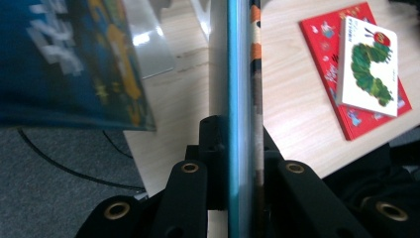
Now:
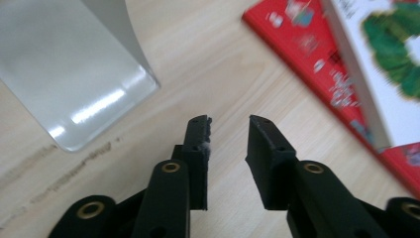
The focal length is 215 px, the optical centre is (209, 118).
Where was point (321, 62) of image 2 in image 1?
[327, 57]
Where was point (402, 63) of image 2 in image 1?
[364, 71]
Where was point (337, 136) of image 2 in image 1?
[321, 93]
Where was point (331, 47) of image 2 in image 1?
[335, 52]
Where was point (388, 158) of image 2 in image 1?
[340, 109]
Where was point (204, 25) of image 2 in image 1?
[280, 19]
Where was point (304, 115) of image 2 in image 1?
[310, 78]
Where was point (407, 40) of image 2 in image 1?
[372, 62]
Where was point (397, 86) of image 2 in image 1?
[355, 80]
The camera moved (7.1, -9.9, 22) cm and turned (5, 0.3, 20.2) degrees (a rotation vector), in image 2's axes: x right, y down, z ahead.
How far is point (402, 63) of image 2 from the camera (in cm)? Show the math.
Same point in image 1: (364, 71)
Lens distortion: small
Corrected for the turn = (364, 71) rotated by (-5, -0.3, -20.2) degrees = (337, 41)
Shift in x = 337 − 402 = -65 px
Pixels from centre = 337 − 209 = 128 px
Depth = (focal length × move right − pixels from centre × move ahead) ÷ shift = (215 × 7.1 − 128 × 22) ÷ (-65) = (1526.5 − 2816) ÷ (-65) = -1289.5 ÷ (-65) = 19.8 cm
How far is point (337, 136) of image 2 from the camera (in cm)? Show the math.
Same point in image 1: (321, 93)
Lens distortion: small
Corrected for the turn = (321, 93) rotated by (-5, -0.3, -20.2) degrees = (306, 75)
Shift in y = 75 − 136 = -61 px
Pixels from centre = 75 − 118 = -43 px
Depth = (focal length × move down − pixels from centre × move ahead) ÷ shift = (215 × (-9.9) − (-43) × 22) ÷ (-61) = (-2128.5 − (-946)) ÷ (-61) = -1182.5 ÷ (-61) = 19.4 cm
